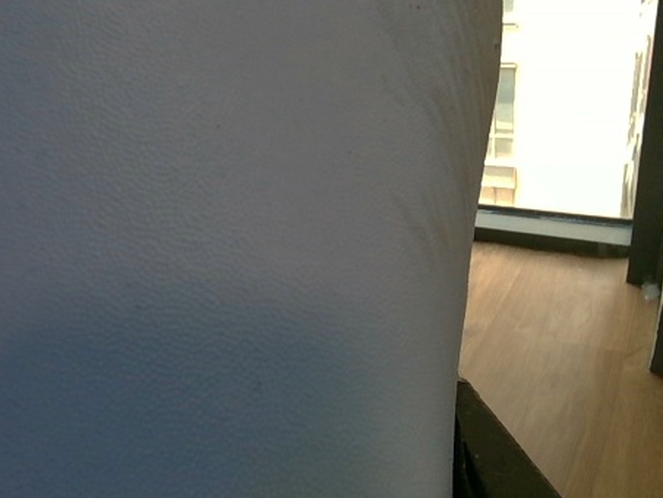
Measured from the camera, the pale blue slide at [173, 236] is sixty-two millimetres away.
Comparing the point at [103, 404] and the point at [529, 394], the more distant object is the point at [529, 394].
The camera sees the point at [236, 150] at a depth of sixty-five millimetres.
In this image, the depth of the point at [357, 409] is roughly sixty-four millimetres.
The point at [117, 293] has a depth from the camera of sixty-two millimetres.
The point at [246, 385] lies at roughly sixty-two millimetres from the camera.
